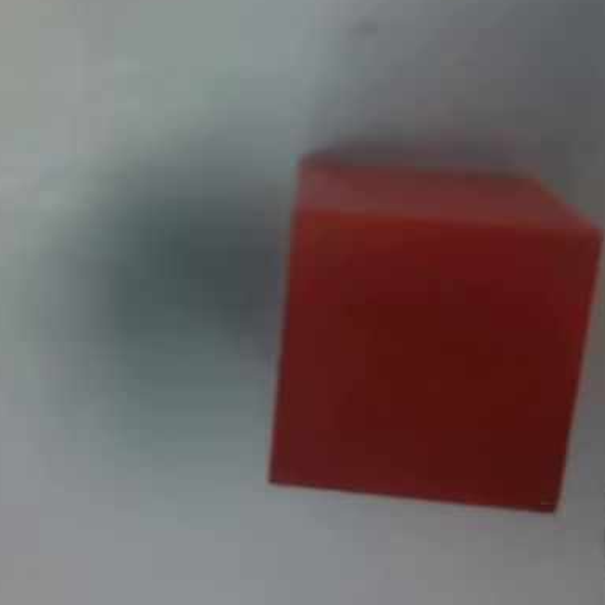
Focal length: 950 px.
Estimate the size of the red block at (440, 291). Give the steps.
True span ≈ 5.1 cm
Endpoints: (419, 498), (453, 175)
Span in pixels = √((453 − 419)² + (498 − 175)²) = 325 px
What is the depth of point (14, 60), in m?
0.158
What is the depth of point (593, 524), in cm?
17.0
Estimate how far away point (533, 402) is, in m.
0.128
